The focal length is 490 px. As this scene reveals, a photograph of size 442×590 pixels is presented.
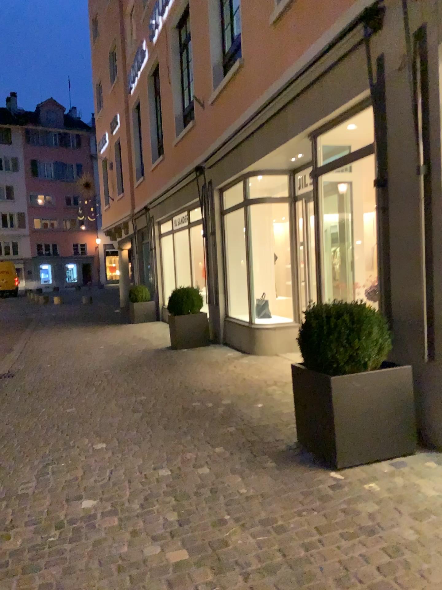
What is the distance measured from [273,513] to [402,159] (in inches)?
97.0

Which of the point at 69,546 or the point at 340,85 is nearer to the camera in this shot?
the point at 69,546

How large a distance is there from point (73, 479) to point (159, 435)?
2.81ft

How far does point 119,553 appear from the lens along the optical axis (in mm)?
2324

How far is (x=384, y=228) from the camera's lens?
11.9 feet

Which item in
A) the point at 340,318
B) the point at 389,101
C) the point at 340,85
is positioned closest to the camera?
the point at 340,318

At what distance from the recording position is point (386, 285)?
3672mm

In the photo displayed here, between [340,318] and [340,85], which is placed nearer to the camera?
[340,318]

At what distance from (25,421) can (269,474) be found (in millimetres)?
2715

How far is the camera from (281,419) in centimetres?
409

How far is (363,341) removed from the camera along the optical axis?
3.19 metres

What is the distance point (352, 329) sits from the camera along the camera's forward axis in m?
3.21

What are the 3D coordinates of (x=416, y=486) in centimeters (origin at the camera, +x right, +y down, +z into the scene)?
(111, 111, 275)

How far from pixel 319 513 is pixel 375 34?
3.36 meters

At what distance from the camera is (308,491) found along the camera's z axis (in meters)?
2.83

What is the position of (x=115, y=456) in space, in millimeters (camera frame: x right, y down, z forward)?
(-773, 1235, 3594)

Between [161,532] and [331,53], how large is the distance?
13.1 ft

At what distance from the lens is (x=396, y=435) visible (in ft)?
10.5

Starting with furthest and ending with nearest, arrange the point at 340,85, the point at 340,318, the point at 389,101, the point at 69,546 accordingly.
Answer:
the point at 340,85 > the point at 389,101 > the point at 340,318 > the point at 69,546

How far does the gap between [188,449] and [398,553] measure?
70.1 inches

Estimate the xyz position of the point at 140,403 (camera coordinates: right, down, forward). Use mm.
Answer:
(-808, 1163, 4949)

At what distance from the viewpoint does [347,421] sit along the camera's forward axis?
10.2ft

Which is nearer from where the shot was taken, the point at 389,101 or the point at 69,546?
the point at 69,546
